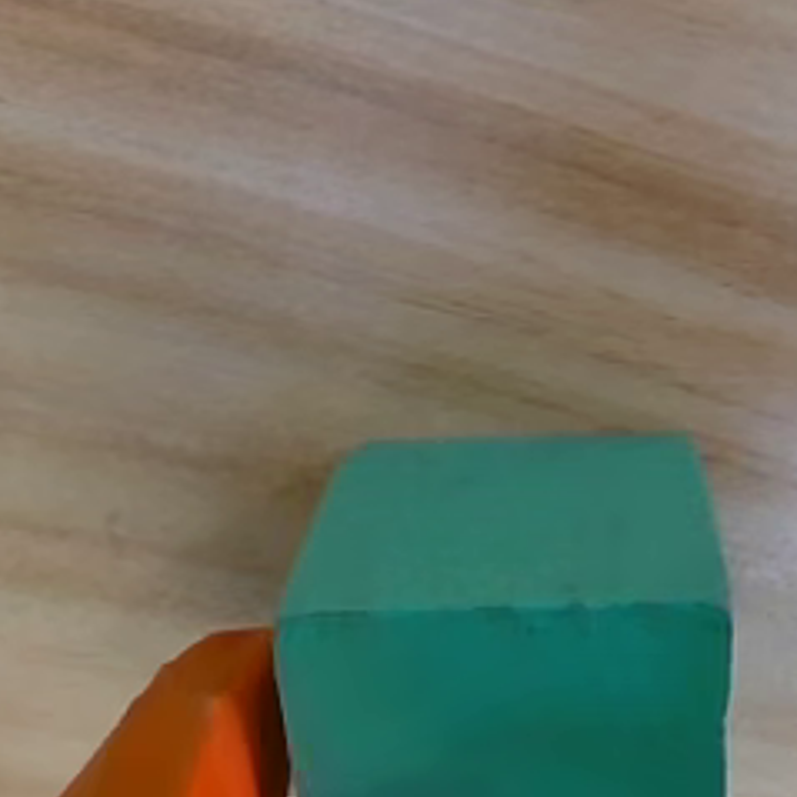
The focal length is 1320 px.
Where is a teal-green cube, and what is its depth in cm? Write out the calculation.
Pixel: (508, 688)
Opposite edges: (278, 698), (728, 698)
Apparent size = 728 - 278 = 450 px
Real size ≈ 4.0 cm
Distance = focal length × real size / apparent size = 1320 × 4.0 / 450 = 11.7 cm
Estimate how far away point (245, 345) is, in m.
0.14
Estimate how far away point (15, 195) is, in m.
0.14
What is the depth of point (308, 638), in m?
0.11
